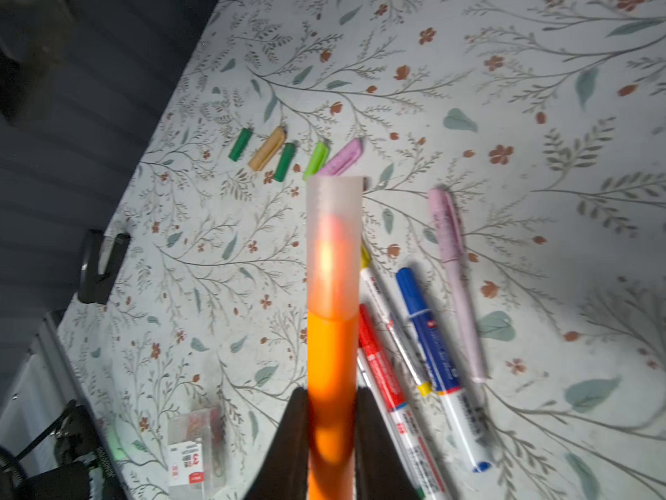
From the lens, the orange pen near <332, 346> is about 8 cm away.
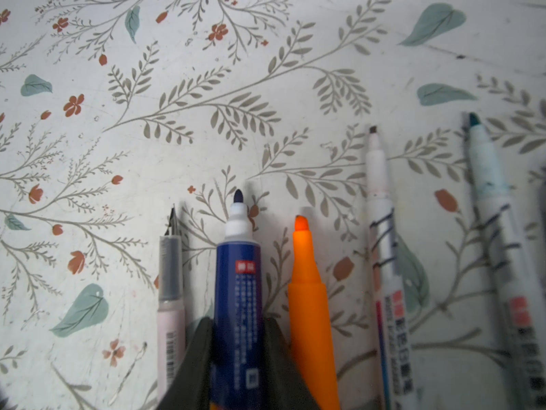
From the lens, the orange highlighter near <309, 284> is about 9 cm away.
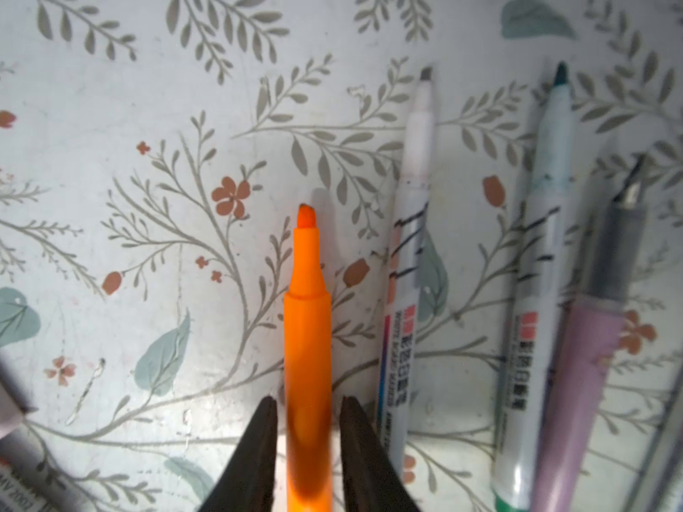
From the lens, the uncapped orange highlighter near <308, 337> is about 9 cm away.
